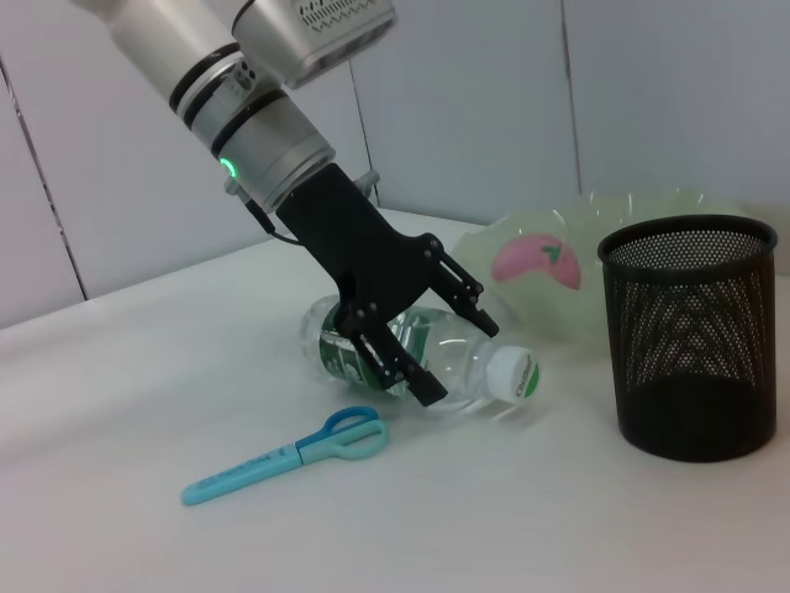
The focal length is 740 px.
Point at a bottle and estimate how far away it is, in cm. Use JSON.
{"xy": [475, 370], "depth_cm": 44.0}
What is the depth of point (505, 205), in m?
0.81
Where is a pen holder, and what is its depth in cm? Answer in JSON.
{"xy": [686, 278], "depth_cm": 34.1}
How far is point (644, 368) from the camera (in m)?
0.37
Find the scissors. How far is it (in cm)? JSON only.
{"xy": [330, 441], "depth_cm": 44.8}
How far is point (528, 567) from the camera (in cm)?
32.9
